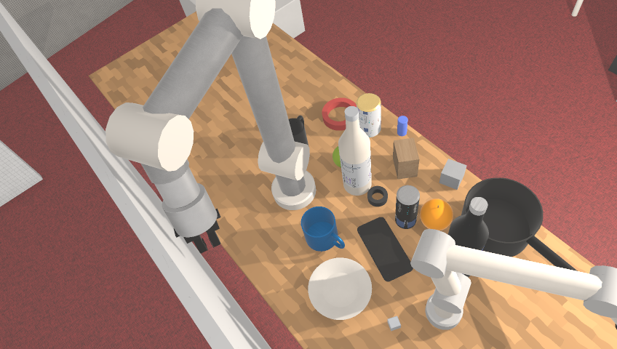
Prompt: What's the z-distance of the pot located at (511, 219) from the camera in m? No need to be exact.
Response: about 1.13 m

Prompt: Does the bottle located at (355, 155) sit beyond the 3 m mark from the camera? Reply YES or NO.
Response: NO

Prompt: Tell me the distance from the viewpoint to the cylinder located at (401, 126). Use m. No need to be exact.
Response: about 1.28 m

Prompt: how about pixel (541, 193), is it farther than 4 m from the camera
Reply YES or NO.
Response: NO

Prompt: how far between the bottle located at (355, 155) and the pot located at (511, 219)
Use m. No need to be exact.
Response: about 0.42 m

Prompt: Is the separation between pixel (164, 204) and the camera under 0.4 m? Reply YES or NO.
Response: NO

